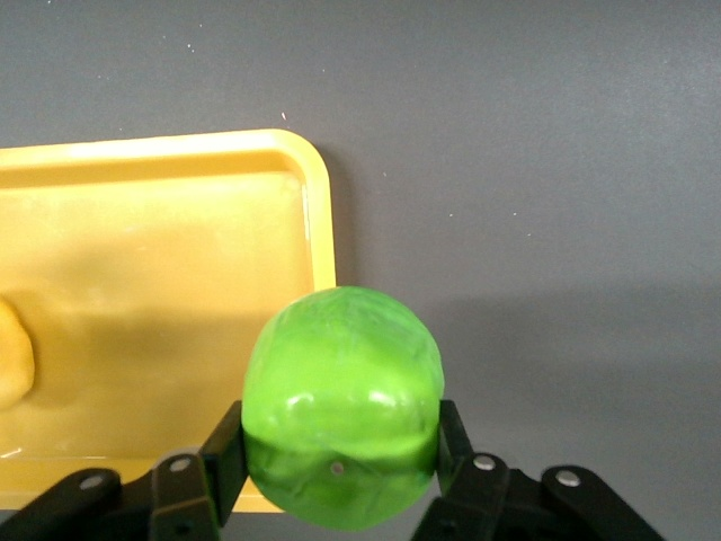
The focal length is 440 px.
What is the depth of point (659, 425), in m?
0.307
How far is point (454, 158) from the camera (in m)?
0.296
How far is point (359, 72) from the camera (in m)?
0.294
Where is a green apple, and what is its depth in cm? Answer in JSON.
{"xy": [341, 423], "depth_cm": 13.1}
